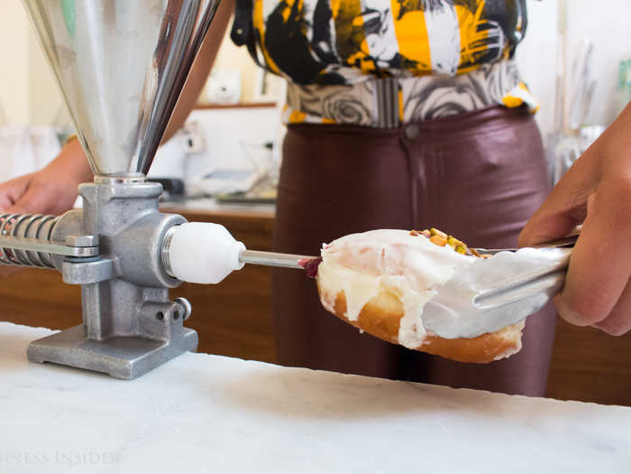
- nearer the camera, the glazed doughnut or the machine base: the glazed doughnut
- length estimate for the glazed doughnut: 9.6 centimeters
